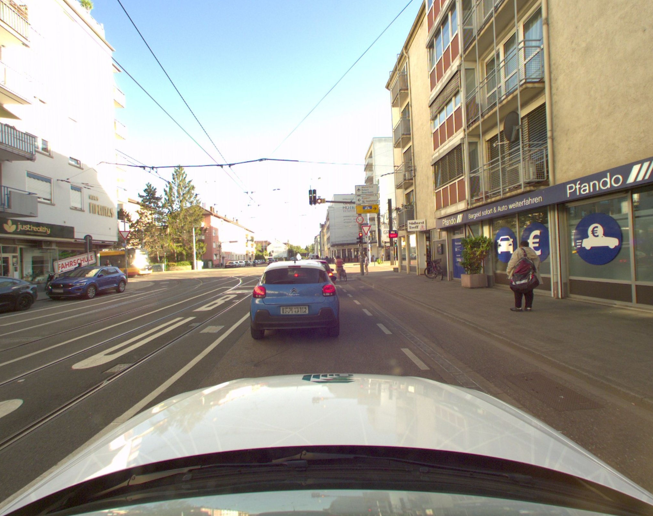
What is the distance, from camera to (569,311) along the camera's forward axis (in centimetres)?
664

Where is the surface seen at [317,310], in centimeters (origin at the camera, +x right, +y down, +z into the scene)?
(-15, 93, 564)

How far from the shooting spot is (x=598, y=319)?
230 inches

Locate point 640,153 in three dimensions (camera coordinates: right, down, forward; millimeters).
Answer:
(6158, -2028, 6165)

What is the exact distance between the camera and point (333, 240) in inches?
2925

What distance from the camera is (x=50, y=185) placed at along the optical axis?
18.0 metres

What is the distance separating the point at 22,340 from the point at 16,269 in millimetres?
14741

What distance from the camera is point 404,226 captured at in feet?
63.3

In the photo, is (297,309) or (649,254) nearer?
(297,309)

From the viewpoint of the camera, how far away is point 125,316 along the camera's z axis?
886 centimetres

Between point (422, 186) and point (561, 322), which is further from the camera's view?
point (422, 186)

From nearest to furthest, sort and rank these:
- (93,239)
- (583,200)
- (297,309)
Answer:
(297,309) < (583,200) < (93,239)

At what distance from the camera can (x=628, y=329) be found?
5.08 m

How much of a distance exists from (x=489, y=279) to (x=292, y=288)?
8848mm

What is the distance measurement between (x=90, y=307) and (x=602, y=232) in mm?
15919

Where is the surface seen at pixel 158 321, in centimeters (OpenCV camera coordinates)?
(-428, 160, 796)

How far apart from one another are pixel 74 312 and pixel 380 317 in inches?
400

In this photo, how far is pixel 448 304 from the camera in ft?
28.1

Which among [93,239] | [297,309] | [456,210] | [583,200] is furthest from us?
[93,239]

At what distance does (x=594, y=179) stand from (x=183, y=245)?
62655 millimetres

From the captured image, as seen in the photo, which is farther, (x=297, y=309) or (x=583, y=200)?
(x=583, y=200)

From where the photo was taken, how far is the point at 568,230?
8.08 metres

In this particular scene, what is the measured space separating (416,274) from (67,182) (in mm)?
21826
